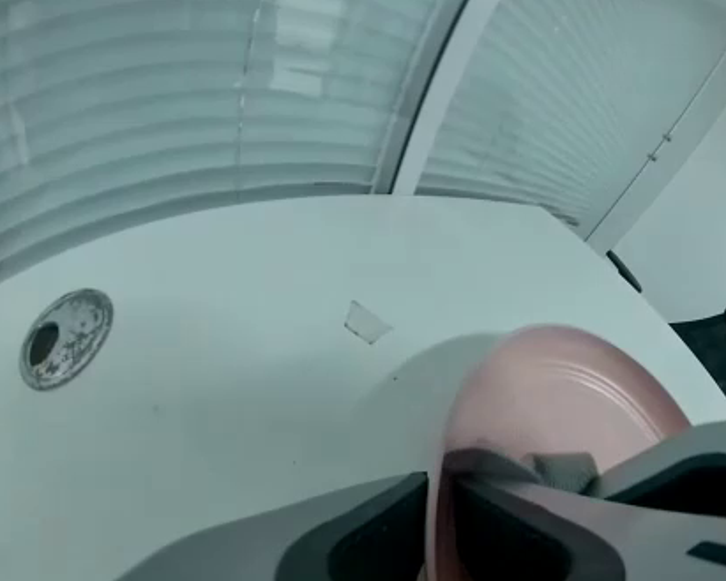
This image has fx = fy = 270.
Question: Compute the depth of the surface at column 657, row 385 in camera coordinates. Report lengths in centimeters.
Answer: About 11.7 cm

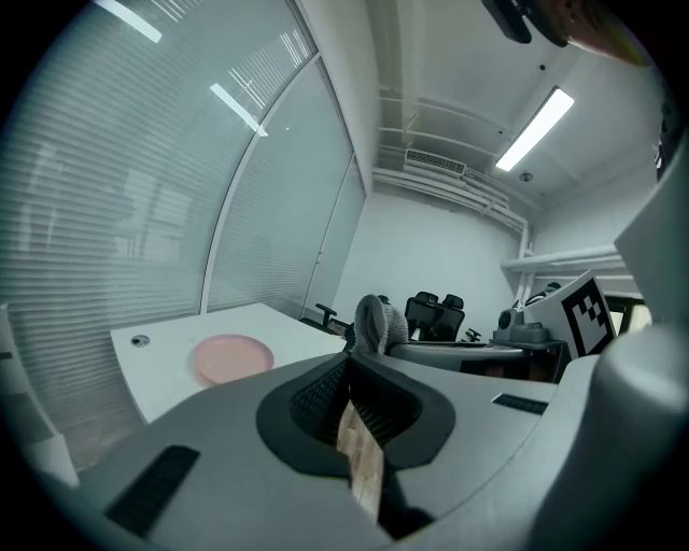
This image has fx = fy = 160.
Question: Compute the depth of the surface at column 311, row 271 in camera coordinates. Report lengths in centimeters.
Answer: About 151.9 cm

